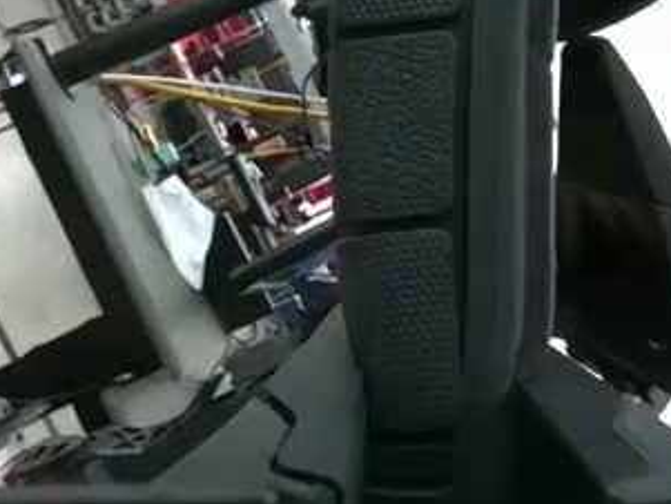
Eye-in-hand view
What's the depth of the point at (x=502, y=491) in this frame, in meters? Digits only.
0.083

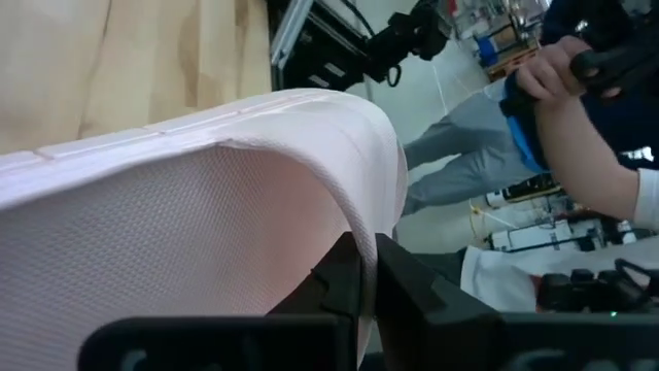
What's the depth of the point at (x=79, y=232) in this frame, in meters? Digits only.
0.099

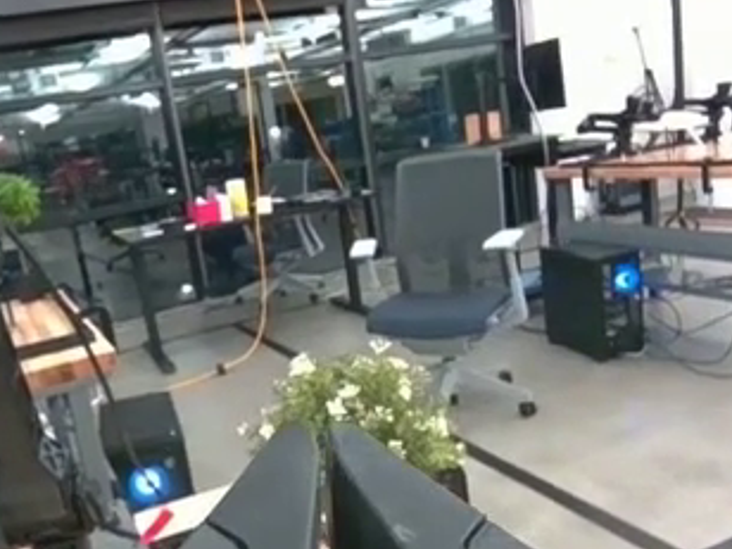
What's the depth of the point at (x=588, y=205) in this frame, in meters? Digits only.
4.043

